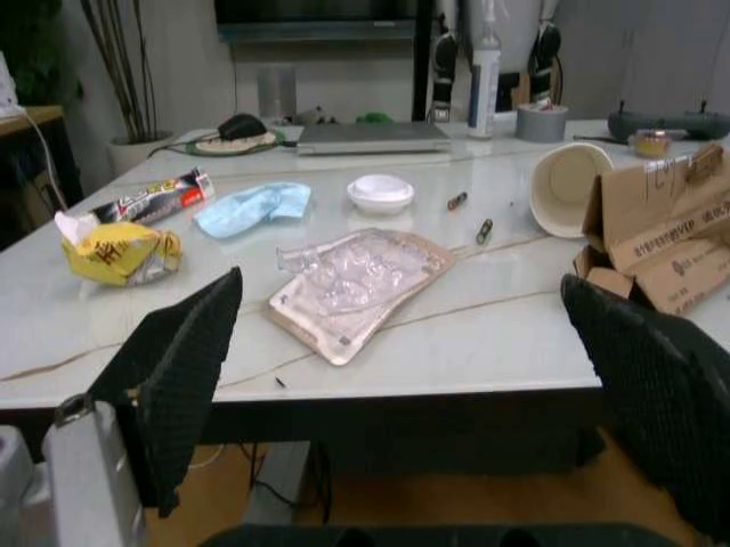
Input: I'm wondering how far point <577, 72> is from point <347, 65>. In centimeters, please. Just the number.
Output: 135.7
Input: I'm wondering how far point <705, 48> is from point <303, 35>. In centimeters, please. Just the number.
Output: 188.3
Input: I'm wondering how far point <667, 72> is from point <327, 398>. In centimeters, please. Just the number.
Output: 164.3
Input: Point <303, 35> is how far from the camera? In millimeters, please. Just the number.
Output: 2240
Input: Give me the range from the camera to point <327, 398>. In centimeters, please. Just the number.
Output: 25.7
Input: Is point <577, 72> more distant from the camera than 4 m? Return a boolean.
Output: false
